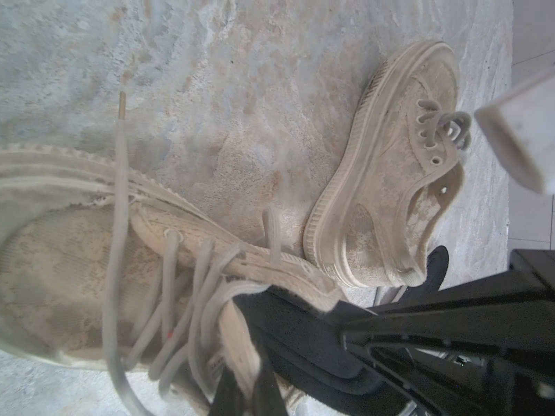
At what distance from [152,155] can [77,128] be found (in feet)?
0.14

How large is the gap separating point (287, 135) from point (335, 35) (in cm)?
10.8

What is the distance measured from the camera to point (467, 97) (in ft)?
1.31

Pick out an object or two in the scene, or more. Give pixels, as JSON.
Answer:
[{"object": "black insole", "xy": [288, 324]}]

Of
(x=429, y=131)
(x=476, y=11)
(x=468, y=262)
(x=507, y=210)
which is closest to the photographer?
(x=429, y=131)

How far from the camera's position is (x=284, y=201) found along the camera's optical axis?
0.692 feet

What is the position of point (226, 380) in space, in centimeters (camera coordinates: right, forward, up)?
(-1.6, 6.7, -4.9)

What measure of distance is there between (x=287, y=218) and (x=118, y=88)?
0.15 metres

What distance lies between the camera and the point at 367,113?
0.24m

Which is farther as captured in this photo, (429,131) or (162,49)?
(429,131)

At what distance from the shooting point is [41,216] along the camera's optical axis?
10.6 centimetres

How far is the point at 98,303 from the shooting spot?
0.12 m

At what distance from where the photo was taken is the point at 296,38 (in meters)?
0.21

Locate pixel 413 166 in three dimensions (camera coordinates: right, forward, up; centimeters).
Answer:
(11.2, 21.5, 3.2)

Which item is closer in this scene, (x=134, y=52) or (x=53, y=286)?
(x=53, y=286)

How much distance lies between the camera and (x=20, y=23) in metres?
0.11

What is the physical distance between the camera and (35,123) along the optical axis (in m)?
0.11

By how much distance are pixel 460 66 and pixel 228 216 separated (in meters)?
0.41
